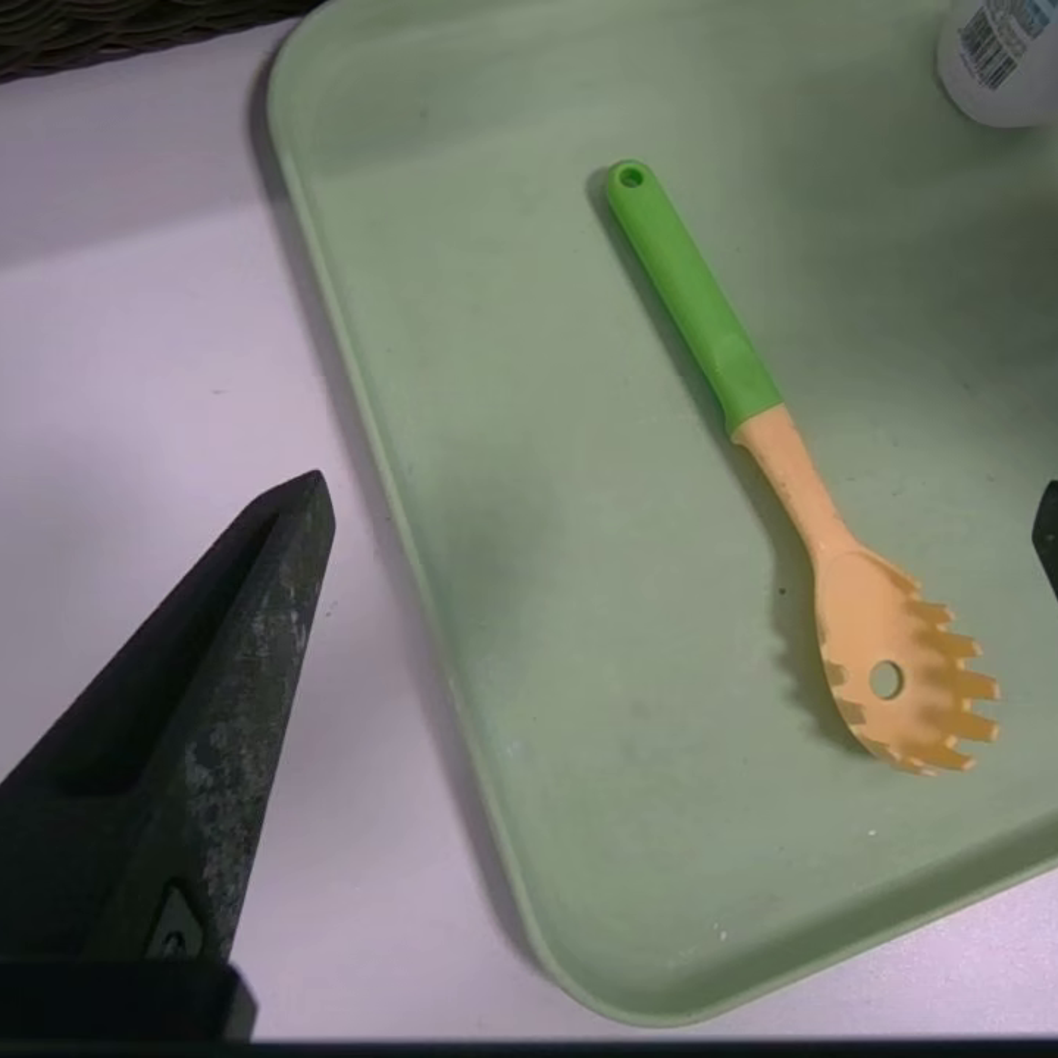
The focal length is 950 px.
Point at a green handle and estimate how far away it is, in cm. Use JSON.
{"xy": [684, 281], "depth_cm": 24.1}
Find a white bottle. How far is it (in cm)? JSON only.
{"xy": [1023, 53], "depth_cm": 25.0}
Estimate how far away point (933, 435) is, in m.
0.258
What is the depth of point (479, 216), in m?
0.248
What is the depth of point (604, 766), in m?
0.232
